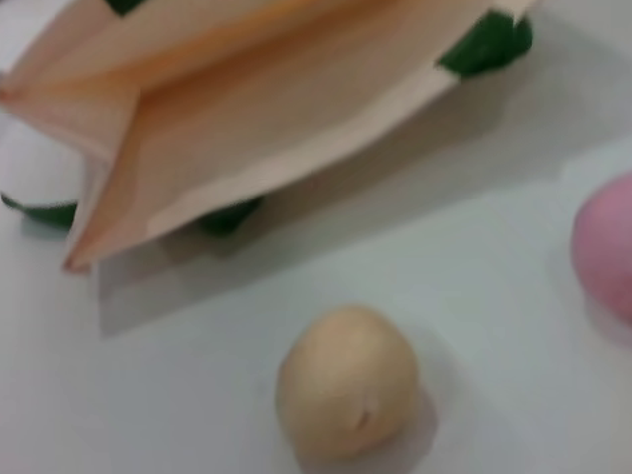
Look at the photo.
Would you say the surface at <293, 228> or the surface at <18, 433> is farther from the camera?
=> The surface at <293, 228>.
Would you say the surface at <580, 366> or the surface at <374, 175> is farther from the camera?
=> The surface at <374, 175>.
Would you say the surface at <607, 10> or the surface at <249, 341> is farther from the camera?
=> The surface at <607, 10>.
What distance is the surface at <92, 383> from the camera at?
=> 35.5 cm.
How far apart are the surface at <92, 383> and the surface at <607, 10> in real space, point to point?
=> 35.2 cm.
